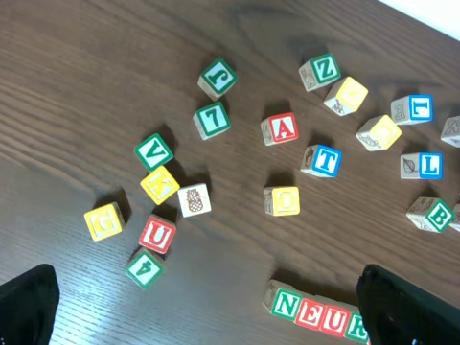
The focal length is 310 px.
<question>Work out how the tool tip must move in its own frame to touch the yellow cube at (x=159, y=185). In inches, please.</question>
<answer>1.8 left; 3.2 down; 8.3 forward</answer>
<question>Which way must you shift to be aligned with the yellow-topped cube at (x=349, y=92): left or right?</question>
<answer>right</answer>
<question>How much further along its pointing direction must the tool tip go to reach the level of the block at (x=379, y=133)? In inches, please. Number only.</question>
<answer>10.5</answer>
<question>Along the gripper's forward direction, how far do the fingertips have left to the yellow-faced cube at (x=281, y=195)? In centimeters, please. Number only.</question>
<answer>22.1</answer>
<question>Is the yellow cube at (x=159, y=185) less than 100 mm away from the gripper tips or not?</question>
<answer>nope</answer>
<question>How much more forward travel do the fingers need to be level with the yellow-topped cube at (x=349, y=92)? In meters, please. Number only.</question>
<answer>0.284</answer>
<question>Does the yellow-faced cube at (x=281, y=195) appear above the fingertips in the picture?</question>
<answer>yep</answer>
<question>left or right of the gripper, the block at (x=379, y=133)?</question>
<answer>right</answer>
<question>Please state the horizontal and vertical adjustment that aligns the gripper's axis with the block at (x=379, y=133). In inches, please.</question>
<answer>7.8 right; 1.7 down</answer>
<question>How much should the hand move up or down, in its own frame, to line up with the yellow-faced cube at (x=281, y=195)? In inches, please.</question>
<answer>3.9 down</answer>
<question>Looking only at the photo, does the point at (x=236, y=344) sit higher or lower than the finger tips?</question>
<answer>lower</answer>
